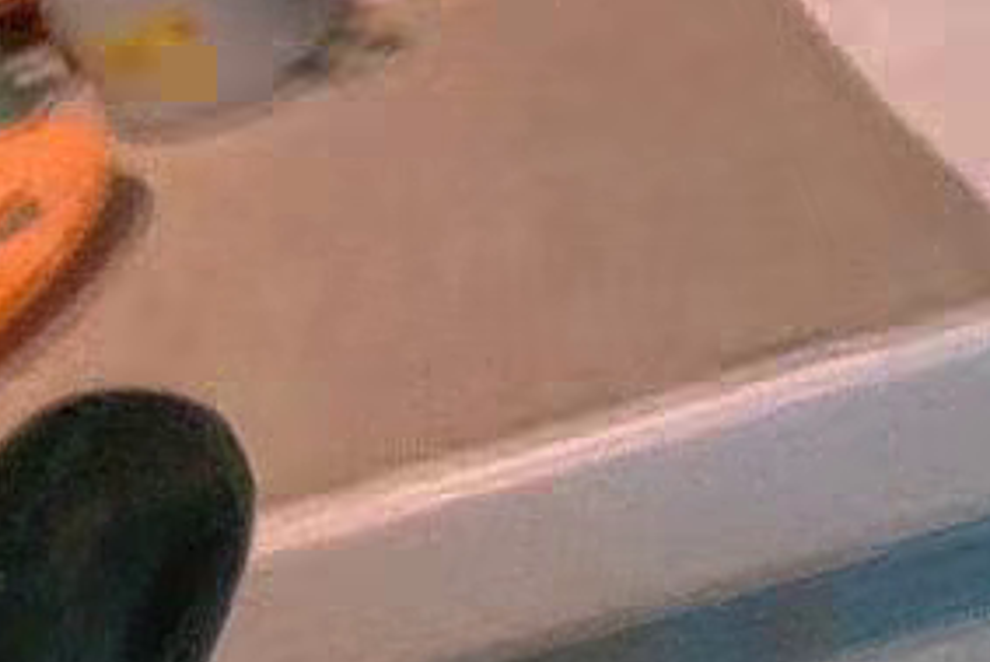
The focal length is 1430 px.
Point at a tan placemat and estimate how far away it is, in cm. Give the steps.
Position in the image: (617, 187)
Opposite edges: (163, 293), (871, 95)
Apparent size = √((871 - 163)² + (293 - 95)²) = 735 px
Physical size ≈ 17.3 cm
Depth = focal length × physical size / apparent size = 1430 × 17.3 / 735 = 33.7 cm
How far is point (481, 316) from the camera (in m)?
0.29
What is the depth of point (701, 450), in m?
0.24
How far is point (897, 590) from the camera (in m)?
0.27
